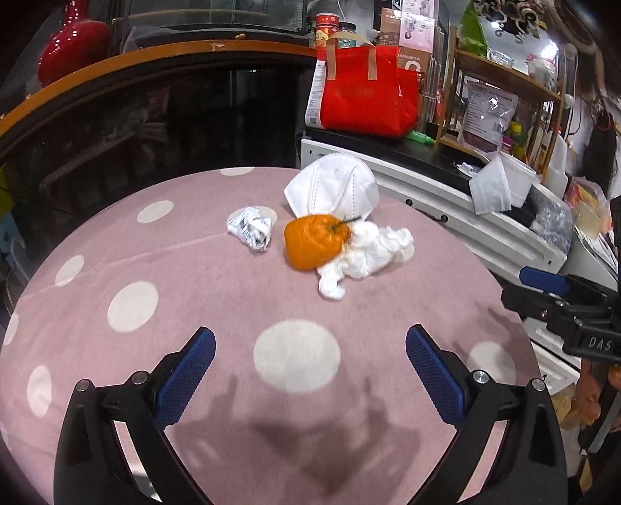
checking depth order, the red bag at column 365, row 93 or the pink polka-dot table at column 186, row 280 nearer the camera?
The pink polka-dot table
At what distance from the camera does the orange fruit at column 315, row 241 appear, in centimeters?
22.4 centimeters
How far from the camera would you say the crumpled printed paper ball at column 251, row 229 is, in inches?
10.5 inches
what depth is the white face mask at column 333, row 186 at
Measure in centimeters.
28.1 centimeters
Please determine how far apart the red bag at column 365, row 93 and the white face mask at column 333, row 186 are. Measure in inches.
15.4 inches
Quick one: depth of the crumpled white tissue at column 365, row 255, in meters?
0.239 meters
